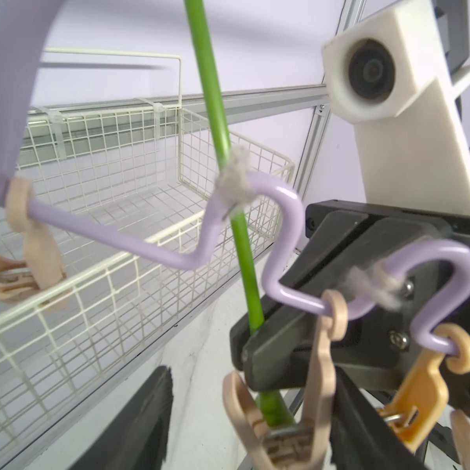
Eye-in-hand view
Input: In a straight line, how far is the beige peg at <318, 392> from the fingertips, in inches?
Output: The beige peg at <318, 392> is 1.1 inches away.
